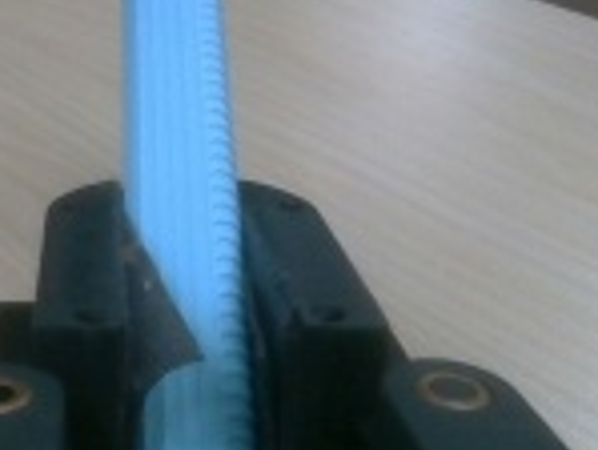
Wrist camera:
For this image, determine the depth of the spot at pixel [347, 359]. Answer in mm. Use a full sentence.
From the viewpoint of this photo, the spot at pixel [347, 359] is 78 millimeters away.
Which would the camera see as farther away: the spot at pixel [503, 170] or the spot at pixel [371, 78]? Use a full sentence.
When the spot at pixel [503, 170] and the spot at pixel [371, 78] are compared by camera distance, the farther is the spot at pixel [371, 78].
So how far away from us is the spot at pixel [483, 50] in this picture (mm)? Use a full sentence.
The scene depth at the spot at pixel [483, 50] is 460 millimeters.
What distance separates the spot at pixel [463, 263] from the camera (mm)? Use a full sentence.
The spot at pixel [463, 263] is at a depth of 306 millimeters.
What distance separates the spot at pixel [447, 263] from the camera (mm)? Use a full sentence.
The spot at pixel [447, 263] appears at a camera distance of 304 millimeters.
